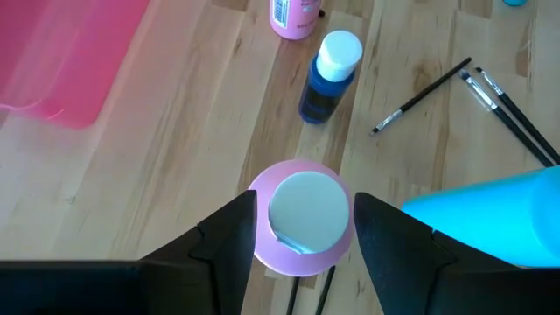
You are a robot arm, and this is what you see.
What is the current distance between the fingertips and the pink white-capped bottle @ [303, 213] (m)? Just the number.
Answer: 0.017
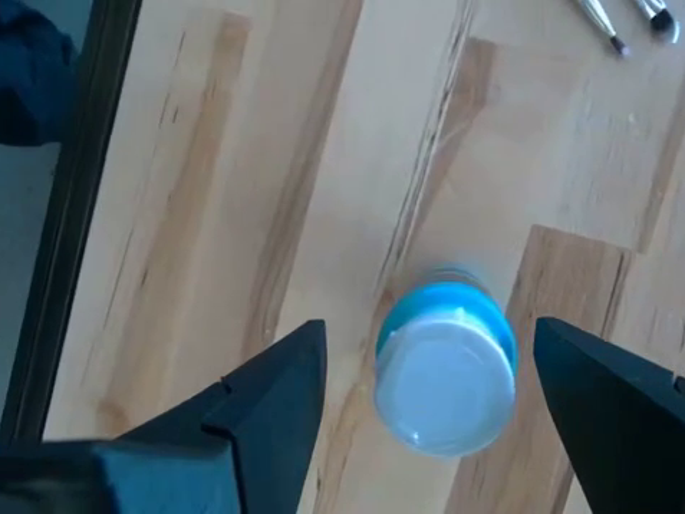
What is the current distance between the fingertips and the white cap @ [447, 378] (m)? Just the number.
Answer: 0.024
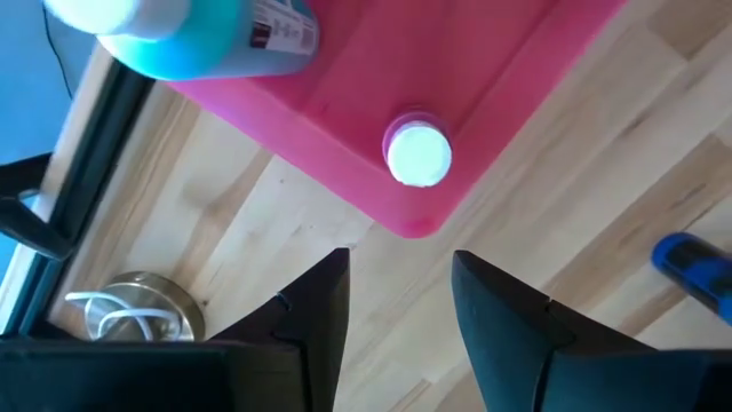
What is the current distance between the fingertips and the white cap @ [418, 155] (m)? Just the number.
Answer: 0.063
